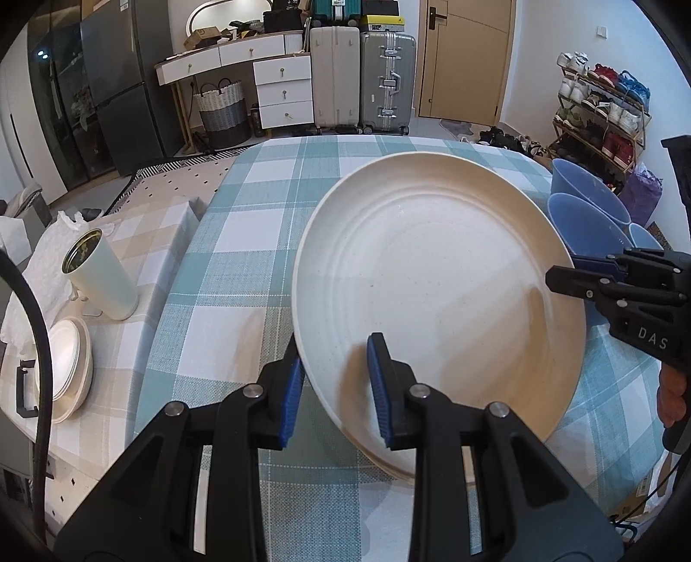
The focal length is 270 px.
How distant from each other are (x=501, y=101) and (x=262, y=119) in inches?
113.30

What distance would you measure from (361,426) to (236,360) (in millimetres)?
184

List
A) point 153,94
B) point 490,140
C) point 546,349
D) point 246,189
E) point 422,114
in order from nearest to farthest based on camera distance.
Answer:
point 546,349 → point 246,189 → point 153,94 → point 490,140 → point 422,114

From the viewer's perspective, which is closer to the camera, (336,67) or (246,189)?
(246,189)

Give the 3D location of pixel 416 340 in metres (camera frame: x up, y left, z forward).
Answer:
(-0.043, -0.048, 0.153)

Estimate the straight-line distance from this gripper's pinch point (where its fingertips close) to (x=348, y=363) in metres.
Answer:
0.01

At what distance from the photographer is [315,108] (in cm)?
186.2

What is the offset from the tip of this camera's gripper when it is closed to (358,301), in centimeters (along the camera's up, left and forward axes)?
(1.6, -1.3, 2.8)

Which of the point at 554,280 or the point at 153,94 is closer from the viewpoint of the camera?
the point at 554,280

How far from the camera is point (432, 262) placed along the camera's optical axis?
0.585 ft

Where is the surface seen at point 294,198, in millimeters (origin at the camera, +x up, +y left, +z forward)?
(123, 74, 431)

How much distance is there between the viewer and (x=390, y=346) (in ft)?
0.48

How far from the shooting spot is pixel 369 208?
7.08 inches

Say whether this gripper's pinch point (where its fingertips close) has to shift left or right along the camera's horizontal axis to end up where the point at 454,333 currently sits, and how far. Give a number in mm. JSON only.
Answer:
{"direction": "right", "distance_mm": 78}

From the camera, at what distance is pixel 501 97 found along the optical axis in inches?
90.20

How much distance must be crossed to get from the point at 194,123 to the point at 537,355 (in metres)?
2.96

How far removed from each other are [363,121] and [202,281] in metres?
2.13

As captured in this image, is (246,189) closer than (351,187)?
No

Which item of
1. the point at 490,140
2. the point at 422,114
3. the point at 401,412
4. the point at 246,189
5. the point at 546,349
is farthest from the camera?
the point at 422,114

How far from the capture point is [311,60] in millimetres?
1517

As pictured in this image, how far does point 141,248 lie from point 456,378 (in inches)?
26.32

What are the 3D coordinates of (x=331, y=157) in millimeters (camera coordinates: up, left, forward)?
(249, 15, 540)

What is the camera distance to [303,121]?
1945 mm

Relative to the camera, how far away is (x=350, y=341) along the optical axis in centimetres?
14.2

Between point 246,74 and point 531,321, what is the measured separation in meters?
2.55

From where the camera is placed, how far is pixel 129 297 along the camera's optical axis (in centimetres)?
37.3

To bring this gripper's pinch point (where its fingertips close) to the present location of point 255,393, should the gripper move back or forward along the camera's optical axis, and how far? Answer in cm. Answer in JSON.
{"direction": "back", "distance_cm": 5.7}
